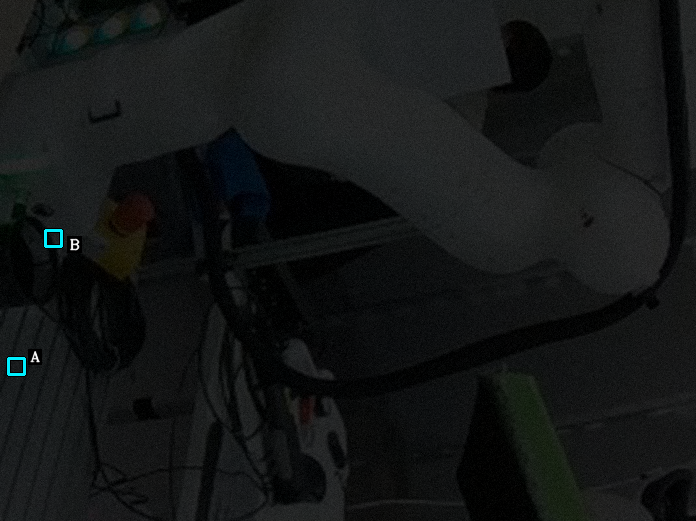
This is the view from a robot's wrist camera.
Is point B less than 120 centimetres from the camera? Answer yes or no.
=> Yes.
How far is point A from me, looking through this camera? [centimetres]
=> Roughly 64.5 centimetres.
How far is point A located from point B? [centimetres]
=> About 10.8 centimetres.
